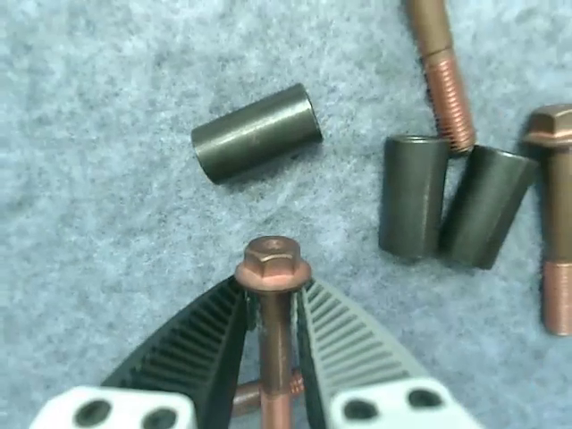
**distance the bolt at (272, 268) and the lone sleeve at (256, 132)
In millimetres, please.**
approximately 37 mm

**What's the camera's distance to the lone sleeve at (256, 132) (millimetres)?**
approximately 110 mm

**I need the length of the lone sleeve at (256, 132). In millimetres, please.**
approximately 34 mm

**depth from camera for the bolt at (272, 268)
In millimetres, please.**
approximately 106 mm

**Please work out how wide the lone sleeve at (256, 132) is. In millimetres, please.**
approximately 16 mm

